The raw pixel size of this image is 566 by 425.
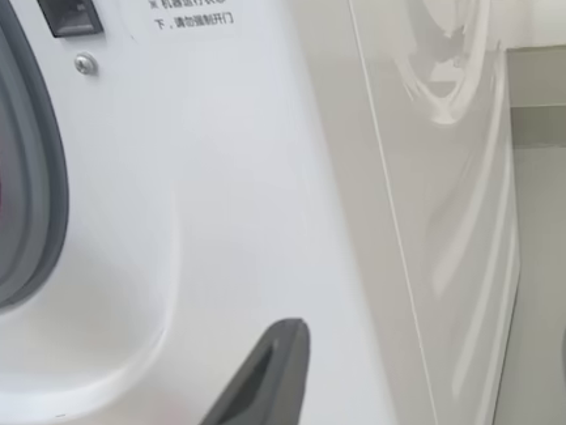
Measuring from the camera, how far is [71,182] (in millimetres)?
313

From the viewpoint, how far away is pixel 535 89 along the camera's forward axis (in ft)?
2.961

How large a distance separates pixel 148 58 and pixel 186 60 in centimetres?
1.4

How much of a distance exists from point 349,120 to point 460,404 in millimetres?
259

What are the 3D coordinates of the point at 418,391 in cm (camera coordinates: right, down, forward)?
(7.1, 9.6, 33.1)

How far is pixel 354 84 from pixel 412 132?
2.84 inches

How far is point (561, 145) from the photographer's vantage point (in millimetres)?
899

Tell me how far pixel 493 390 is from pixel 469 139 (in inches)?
9.77

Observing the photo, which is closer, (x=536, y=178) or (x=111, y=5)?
(x=111, y=5)

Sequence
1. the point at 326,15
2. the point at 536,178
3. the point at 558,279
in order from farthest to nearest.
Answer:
the point at 536,178 → the point at 558,279 → the point at 326,15

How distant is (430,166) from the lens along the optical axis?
1.114 feet

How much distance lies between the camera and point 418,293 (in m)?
0.327

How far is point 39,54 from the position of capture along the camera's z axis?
0.900 feet

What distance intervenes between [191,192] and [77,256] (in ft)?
0.363

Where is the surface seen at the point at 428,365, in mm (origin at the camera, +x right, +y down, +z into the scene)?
(79, 84, 342)

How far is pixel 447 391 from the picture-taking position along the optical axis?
0.382 m

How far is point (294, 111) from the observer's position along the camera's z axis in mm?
220

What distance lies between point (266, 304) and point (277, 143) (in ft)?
0.270

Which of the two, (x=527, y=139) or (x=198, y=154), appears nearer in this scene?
(x=198, y=154)

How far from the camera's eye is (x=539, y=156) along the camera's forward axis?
2.971 feet

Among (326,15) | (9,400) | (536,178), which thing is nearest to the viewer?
(326,15)

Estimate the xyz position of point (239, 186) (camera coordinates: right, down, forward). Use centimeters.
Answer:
(-1.5, -0.9, 24.8)

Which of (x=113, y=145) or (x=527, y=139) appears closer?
(x=113, y=145)
